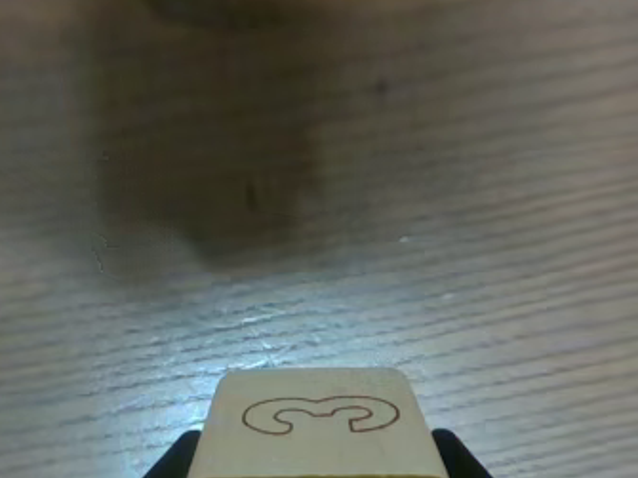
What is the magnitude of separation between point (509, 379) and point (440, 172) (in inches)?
2.19

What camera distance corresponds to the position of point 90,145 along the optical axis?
13.4cm

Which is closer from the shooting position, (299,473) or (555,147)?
(299,473)

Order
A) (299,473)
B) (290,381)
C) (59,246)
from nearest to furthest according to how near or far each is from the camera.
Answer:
1. (299,473)
2. (290,381)
3. (59,246)

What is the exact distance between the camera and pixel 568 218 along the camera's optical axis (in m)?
0.151

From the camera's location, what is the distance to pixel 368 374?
0.089 meters

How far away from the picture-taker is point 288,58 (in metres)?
0.137

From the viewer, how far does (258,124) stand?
13.8 centimetres

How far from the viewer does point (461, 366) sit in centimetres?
15.3

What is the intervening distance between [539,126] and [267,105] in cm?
6.4

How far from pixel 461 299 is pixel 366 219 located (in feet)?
0.102

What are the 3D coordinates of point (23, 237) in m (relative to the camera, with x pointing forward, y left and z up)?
(0.135, 0.065, 0.000)

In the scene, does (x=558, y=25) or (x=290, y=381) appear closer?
(x=290, y=381)

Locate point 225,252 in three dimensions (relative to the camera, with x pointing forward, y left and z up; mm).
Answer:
(141, 21, -3)

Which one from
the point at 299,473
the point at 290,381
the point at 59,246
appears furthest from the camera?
the point at 59,246

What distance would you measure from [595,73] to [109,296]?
0.124 metres

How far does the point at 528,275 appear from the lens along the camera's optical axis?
0.499 feet

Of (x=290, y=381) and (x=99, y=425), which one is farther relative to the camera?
(x=99, y=425)

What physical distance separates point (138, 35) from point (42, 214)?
0.145 feet

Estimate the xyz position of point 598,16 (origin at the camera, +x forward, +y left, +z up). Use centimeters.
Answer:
(14.5, -6.5, 5.2)

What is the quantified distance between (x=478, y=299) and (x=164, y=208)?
78mm

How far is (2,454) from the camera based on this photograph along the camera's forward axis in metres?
0.141

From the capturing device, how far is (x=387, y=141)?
14.3 cm
